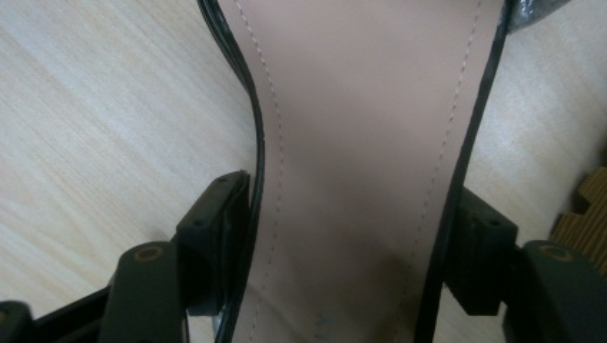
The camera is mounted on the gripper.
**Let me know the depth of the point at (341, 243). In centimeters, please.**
7.6 cm

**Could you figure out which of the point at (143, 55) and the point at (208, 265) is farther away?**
the point at (143, 55)

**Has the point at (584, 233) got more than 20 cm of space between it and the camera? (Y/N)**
N

